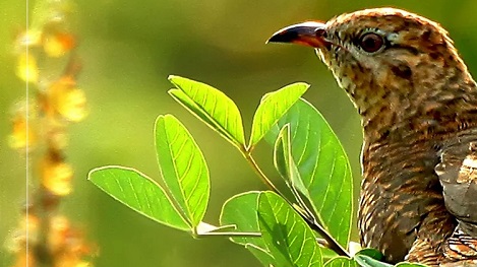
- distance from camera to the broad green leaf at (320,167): 0.528 meters.
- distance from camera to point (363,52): 0.581 meters.
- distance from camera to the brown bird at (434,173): 0.546 meters.
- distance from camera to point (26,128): 0.587 meters.
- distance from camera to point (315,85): 0.599 meters.
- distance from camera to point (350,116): 0.612 meters.
